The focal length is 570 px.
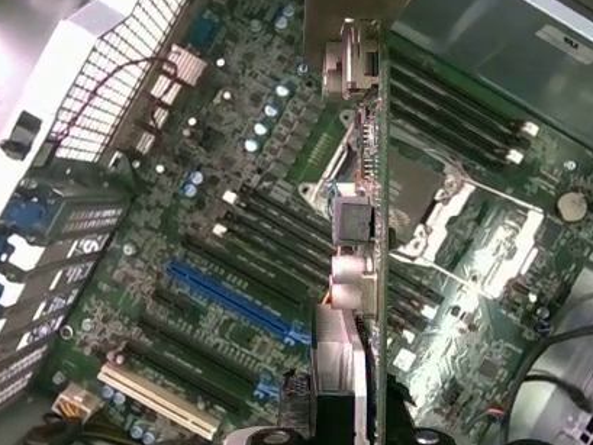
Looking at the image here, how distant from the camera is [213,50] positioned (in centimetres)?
37.5

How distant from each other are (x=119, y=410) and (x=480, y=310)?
0.25 metres

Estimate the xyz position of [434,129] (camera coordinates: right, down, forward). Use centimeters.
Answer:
(9.1, -6.1, 37.4)

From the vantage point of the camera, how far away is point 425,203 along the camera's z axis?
37.5cm

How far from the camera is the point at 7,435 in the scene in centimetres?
33.7

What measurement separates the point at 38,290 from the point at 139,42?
144 millimetres

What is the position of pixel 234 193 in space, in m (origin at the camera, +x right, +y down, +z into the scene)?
(-0.040, -0.019, 0.368)

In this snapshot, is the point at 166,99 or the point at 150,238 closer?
the point at 166,99

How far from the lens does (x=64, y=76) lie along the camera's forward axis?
0.23 metres

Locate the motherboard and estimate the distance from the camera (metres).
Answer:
(216,157), 0.380 metres

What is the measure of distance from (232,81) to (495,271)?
214 mm

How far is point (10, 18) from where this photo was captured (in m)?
0.39

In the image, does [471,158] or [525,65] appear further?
[471,158]

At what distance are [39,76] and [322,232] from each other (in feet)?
0.66

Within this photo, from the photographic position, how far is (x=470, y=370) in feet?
1.25

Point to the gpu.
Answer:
(355, 231)

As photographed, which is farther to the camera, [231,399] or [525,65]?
[231,399]

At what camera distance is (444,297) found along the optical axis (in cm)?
37.9

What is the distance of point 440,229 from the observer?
370 millimetres
